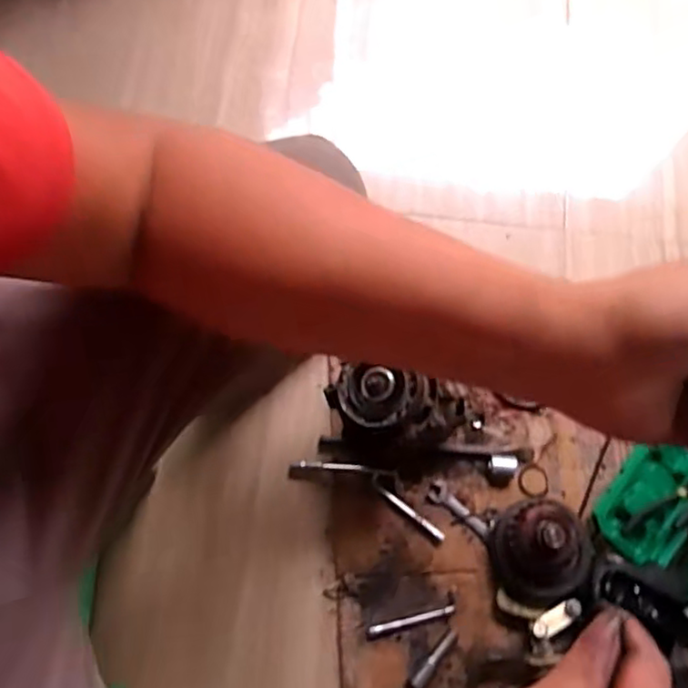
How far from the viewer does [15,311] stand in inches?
16.50

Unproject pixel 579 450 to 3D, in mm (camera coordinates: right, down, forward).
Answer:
(305, 139, 850)

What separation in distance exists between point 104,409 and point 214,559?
45.3 centimetres

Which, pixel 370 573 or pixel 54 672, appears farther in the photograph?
pixel 370 573

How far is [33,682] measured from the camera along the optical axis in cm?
42.5

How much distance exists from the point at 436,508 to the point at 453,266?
0.585m

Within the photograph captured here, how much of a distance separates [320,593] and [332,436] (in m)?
0.191

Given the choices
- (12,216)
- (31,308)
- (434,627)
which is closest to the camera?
(12,216)

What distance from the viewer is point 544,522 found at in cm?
74.0

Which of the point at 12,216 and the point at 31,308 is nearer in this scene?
the point at 12,216

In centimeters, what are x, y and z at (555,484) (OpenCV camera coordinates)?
(26.9, 17.9, 83.4)

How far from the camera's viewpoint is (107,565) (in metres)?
0.811

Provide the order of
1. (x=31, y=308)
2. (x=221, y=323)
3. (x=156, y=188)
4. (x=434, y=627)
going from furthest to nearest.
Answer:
(x=434, y=627) > (x=31, y=308) > (x=221, y=323) > (x=156, y=188)

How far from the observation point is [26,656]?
42.9cm

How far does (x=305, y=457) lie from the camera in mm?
832

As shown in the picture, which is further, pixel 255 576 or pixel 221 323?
pixel 255 576

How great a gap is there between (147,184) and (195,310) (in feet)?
0.240

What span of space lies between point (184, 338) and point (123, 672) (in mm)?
554

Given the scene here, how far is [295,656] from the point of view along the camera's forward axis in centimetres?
78.1

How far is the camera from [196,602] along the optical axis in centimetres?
80.6

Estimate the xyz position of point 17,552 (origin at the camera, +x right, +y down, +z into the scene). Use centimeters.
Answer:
(-20.5, 13.1, 41.2)

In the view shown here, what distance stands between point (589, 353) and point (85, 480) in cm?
32.2

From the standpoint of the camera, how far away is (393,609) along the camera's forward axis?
0.788 m
